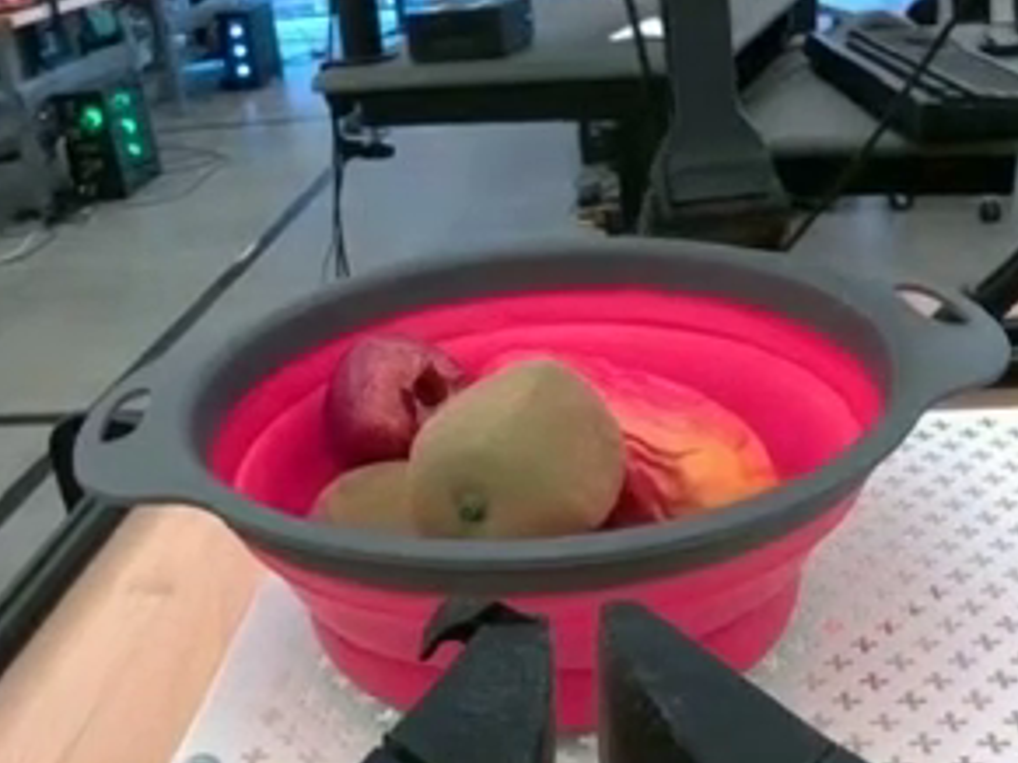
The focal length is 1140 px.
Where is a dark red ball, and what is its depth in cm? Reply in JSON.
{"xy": [386, 397], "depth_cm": 32.2}
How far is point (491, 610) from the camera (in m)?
0.219
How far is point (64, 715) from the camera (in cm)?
52.9
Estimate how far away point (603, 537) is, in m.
0.218
